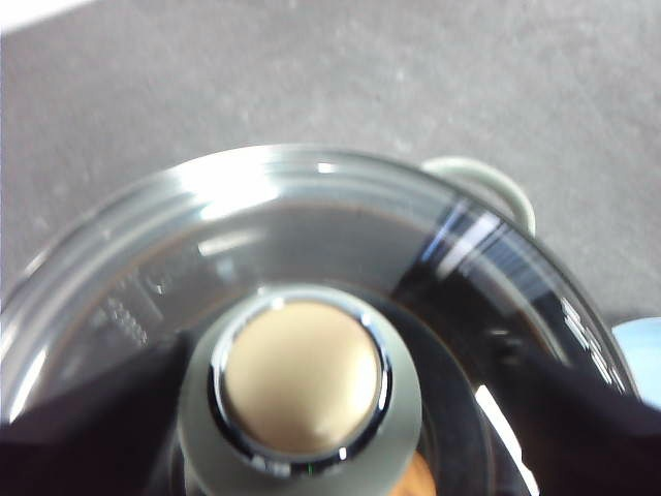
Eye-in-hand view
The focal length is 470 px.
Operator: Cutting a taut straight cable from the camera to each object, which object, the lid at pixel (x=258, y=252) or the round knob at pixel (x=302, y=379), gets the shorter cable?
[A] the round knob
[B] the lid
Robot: A
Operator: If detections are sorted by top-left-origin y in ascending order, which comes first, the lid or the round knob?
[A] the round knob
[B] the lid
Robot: B
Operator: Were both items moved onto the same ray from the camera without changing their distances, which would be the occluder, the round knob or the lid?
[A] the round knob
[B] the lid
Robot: A
